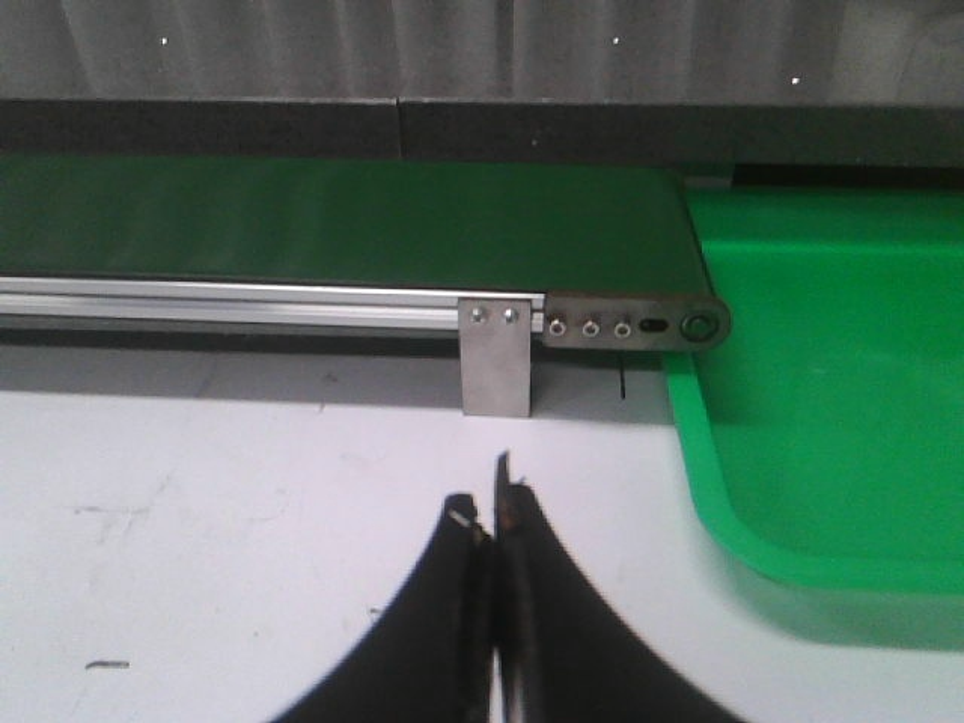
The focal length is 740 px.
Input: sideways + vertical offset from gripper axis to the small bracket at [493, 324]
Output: Move the gripper 3 millimeters right and 39 millimeters down.
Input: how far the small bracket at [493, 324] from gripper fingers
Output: 225 millimeters in a straight line.
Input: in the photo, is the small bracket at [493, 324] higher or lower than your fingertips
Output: The small bracket at [493, 324] is higher in the photo.
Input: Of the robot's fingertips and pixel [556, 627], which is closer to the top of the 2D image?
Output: The robot's fingertips are closer to the top edge than pixel [556, 627].
